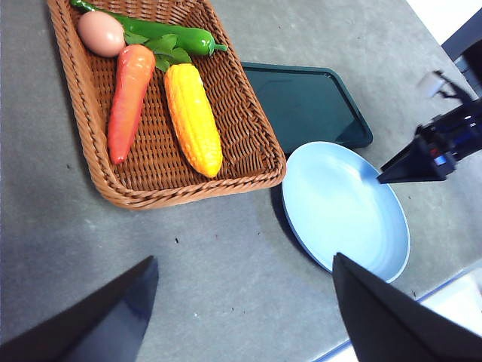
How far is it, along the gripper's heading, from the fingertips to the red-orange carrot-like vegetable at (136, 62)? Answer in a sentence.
In the gripper's forward direction, the gap from the tips to the red-orange carrot-like vegetable at (136, 62) measures 27.9 cm.
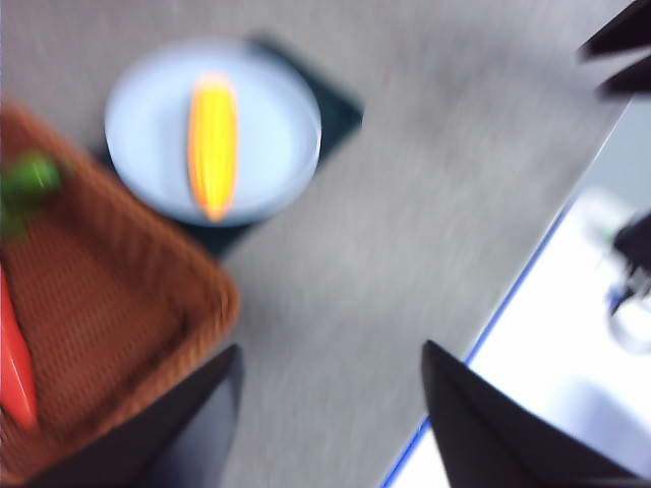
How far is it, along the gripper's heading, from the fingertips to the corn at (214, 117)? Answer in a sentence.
In the gripper's forward direction, the gap from the tips to the corn at (214, 117) measures 37.5 cm.
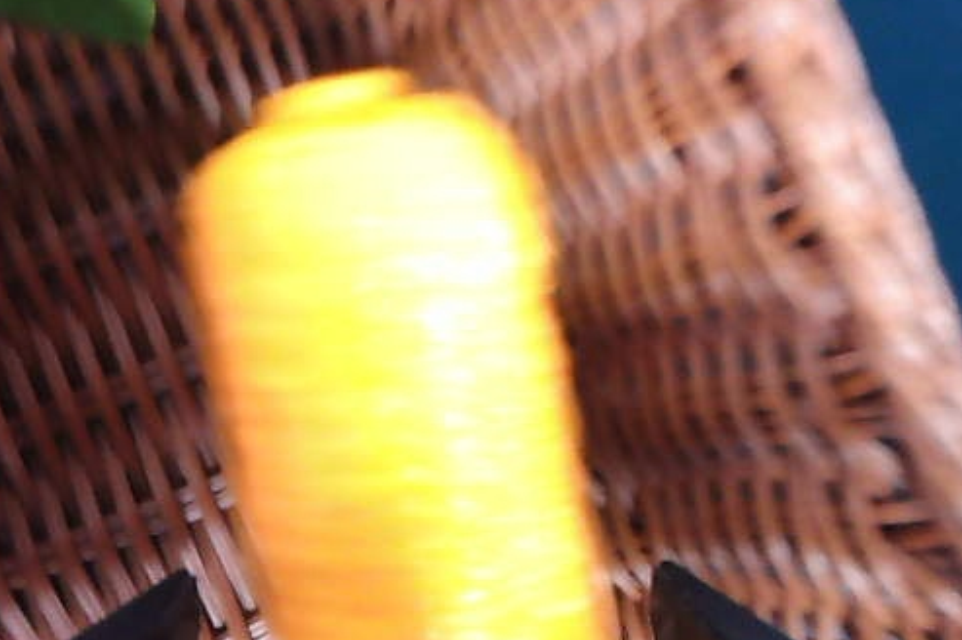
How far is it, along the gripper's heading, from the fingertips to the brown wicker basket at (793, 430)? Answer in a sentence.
In the gripper's forward direction, the gap from the tips to the brown wicker basket at (793, 430) measures 0.7 cm.
